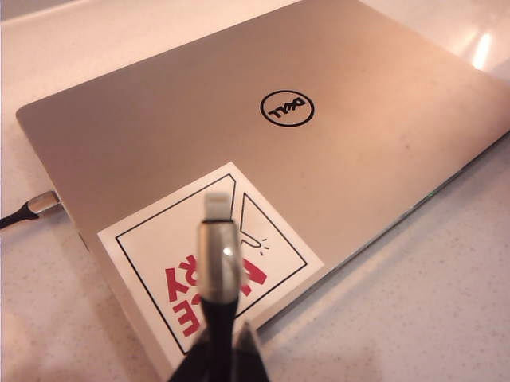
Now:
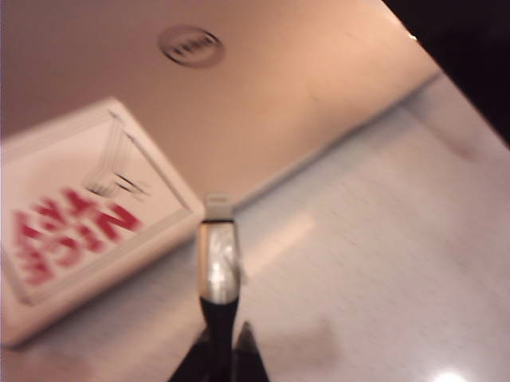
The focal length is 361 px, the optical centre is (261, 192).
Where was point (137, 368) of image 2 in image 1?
out of view
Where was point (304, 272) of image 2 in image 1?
[418, 322]
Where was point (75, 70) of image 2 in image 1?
[194, 139]
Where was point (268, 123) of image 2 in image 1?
[366, 175]
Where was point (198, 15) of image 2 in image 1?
[290, 79]
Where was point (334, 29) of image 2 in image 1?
[417, 78]
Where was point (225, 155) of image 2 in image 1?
[331, 208]
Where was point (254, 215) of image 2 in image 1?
[361, 264]
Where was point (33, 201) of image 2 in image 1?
[175, 258]
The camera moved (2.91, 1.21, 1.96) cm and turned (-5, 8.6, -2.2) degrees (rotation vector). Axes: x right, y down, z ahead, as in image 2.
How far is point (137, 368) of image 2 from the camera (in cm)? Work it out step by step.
Match in image 1: out of view, so can't triangulate
Depth by eye ≈ 15.5 cm
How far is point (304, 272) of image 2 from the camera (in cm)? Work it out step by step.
Match in image 1: (418, 322)
Lens distortion: small
Corrected for the turn = (418, 322) rotated by (5, -8.6, 2.2) degrees = (350, 286)
Parallax in x = 350 - 304 = 46 px
Pixels from centre = 350 - 261 = 89 px
Depth = (focal length · move right - pixels from centre · move ahead) / parallax = (361 · 2.91 - 89 · 1.96) / 46 = (1050.51 - 174.44) / 46 = 876.07 / 46 = 19.0 cm
